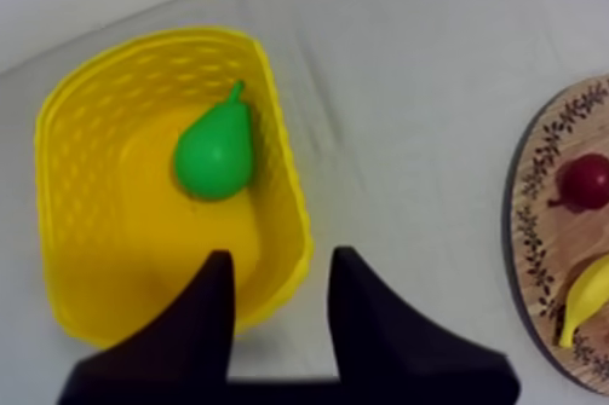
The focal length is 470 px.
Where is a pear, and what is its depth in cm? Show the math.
Pixel: (214, 154)
Edge pixels: (214, 105), (214, 198)
Size in the image = 198 - 105 = 93 px
Real size ≈ 7.3 cm
Depth = focal length × real size / size in the image = 470 × 7.3 / 93 = 36.9 cm
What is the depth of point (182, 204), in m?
0.408
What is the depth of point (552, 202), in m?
0.360
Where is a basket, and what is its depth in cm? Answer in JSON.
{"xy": [80, 120], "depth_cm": 36.1}
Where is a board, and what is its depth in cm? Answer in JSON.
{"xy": [541, 180], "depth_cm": 36.5}
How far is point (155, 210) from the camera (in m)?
0.409
